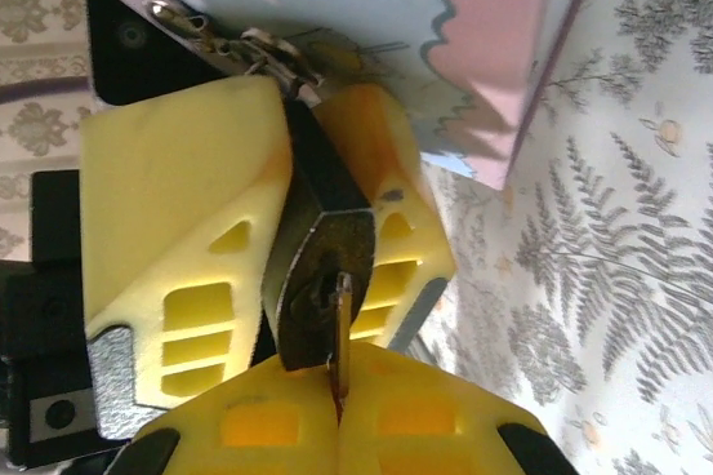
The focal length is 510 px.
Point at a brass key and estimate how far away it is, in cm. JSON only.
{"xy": [339, 334], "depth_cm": 7.3}
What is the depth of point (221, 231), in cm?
6.4
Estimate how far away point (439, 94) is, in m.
0.068
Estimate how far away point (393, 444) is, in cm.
6.0
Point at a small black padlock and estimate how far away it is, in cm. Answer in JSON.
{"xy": [325, 283], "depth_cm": 6.8}
